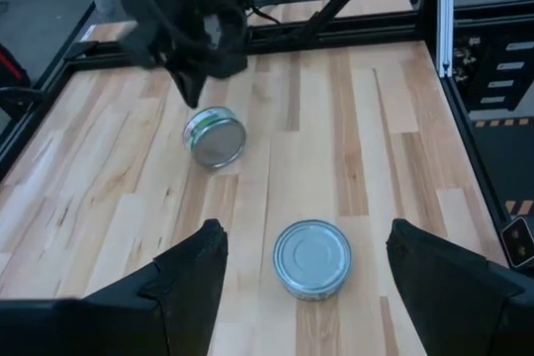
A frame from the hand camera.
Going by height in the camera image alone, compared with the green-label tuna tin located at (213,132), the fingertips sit lower.
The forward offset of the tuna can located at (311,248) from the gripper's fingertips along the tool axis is 8.4 inches.
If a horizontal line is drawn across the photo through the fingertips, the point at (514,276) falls below it.
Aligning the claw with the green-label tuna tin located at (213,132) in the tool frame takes 3.9 inches left and 1.3 inches down.
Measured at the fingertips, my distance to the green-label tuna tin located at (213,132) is 14.1 inches.
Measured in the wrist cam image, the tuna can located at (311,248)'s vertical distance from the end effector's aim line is 5.4 inches down.
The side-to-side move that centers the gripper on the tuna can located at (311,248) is 1.1 inches right.
